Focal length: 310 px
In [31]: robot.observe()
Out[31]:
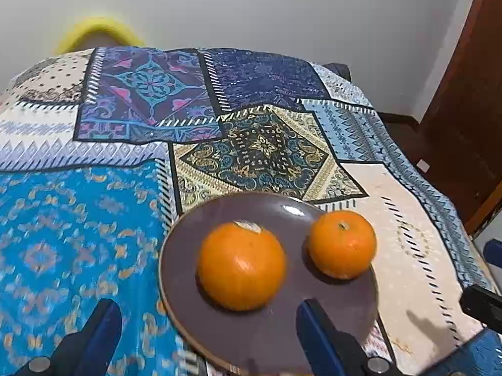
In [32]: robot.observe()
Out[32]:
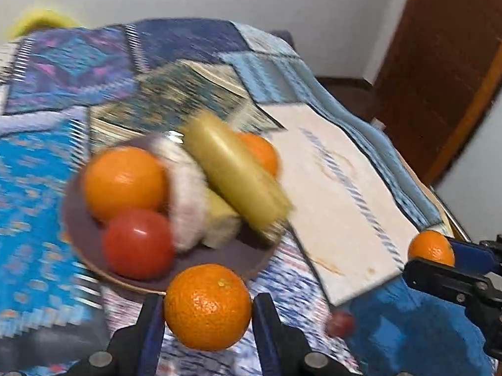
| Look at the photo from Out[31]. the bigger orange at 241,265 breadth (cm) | 7 |
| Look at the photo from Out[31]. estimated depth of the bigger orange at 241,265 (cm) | 21 |
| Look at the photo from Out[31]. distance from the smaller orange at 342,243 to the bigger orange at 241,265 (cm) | 10 |
